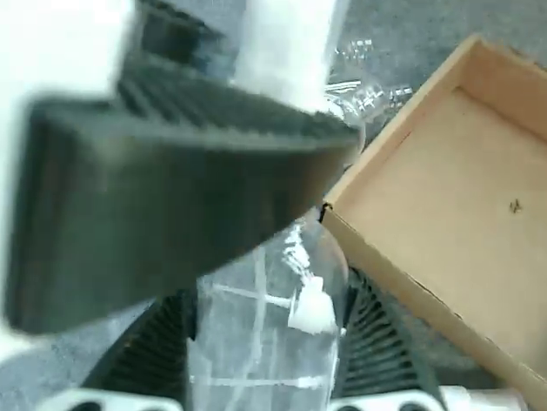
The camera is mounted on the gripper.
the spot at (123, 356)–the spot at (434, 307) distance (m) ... 0.144
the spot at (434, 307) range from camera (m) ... 0.180
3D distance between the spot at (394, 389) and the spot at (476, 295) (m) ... 0.158
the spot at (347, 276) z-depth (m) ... 0.115
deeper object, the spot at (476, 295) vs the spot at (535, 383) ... spot at (476, 295)
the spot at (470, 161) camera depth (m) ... 0.246
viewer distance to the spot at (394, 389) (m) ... 0.078
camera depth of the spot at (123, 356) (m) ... 0.084
